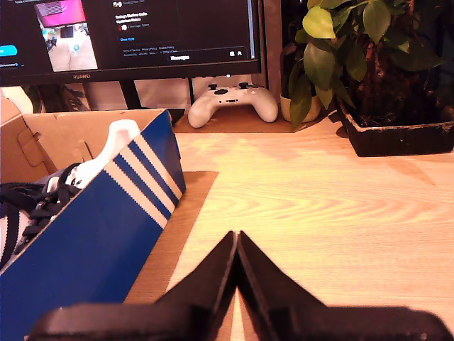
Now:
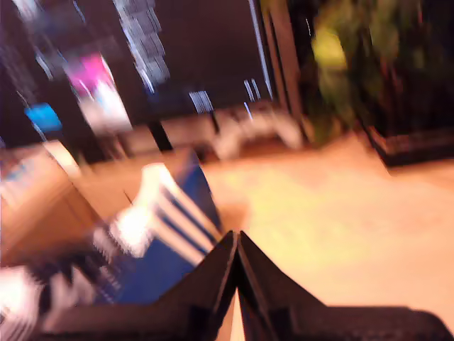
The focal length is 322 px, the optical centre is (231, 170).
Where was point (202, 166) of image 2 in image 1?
[174, 130]
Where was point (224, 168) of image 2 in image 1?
[196, 136]
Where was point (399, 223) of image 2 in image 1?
[363, 206]
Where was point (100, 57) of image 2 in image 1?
out of view
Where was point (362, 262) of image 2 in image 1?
[323, 239]
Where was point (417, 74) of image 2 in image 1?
[400, 63]
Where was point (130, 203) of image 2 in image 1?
[91, 157]
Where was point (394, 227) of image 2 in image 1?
[357, 209]
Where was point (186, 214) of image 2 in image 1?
[151, 173]
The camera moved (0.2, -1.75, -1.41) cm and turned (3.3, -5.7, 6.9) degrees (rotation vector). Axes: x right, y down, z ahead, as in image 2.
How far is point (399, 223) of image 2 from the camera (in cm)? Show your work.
Match in image 1: (363, 206)
Lens distortion: small
With the camera's turn undone = (363, 206) rotated by (-3.3, 5.7, -6.9) degrees = (408, 208)
Shift in y = 208 - 223 = -15 px
Pixels from centre = 208 - 170 = 38 px
Depth = (focal length * move down - pixels from centre * move ahead) / shift = (322 * (-1.75) - 38 * (-1.41)) / (-15) = (-563.5 - (-53.58)) / (-15) = -509.92 / (-15) = 34.0 cm
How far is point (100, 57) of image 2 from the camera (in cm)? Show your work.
Match in image 1: out of view, so can't triangulate
Depth by eye ~ 49.3 cm
